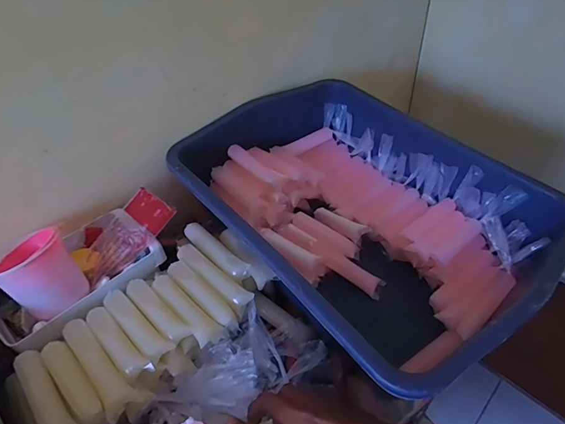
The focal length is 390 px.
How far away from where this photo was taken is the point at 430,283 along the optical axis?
1.774 feet

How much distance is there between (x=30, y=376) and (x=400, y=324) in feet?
1.43

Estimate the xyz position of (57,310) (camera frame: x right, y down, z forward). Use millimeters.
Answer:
(-267, 117, 477)

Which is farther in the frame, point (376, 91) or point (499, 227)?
point (376, 91)

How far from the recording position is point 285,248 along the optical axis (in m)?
0.57

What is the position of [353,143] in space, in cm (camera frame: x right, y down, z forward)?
(13.3, -12.7, 71.5)

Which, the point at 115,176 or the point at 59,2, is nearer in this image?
the point at 59,2

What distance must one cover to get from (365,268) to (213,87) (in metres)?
0.36

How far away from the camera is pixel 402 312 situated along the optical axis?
0.53m

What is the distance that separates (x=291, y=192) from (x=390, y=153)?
183mm

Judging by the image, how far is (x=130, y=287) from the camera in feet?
1.62

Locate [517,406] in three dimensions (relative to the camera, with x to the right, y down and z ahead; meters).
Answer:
(0.529, 0.437, 0.845)

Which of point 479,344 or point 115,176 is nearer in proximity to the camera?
point 479,344

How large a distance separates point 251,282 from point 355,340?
0.17m

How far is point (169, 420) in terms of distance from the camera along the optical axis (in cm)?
45.0

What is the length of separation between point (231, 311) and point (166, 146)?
264mm

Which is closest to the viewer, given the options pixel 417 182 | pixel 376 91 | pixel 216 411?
pixel 216 411

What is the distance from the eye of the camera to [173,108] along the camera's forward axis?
56.7cm

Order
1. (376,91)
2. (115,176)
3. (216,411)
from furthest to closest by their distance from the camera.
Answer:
(376,91) > (115,176) > (216,411)

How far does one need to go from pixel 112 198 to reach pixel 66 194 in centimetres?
5.9

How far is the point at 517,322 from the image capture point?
14.40 inches

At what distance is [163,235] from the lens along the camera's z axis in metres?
0.63

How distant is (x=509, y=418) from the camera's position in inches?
33.57
